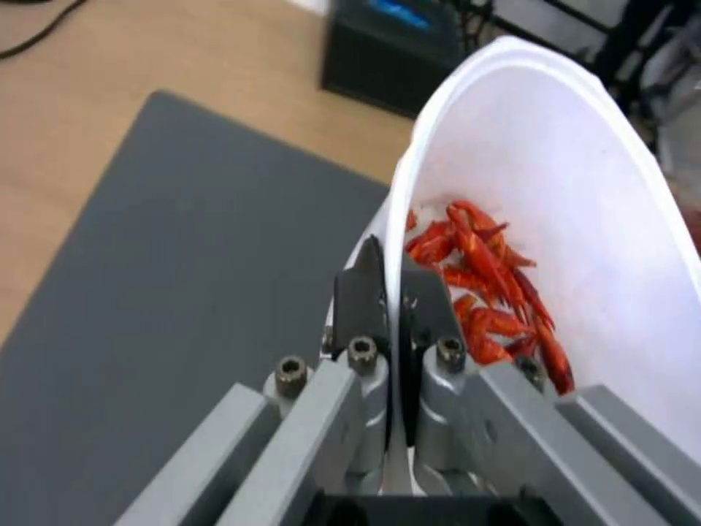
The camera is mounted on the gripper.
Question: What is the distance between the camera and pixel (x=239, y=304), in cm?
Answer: 36.5cm

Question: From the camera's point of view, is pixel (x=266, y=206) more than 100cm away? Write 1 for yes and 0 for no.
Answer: 0

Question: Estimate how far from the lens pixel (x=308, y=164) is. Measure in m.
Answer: 0.473m

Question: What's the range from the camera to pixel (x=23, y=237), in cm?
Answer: 33.0cm

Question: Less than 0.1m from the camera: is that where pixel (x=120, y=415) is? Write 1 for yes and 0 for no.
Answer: 0

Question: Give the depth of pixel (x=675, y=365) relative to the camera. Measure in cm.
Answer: 18.7cm

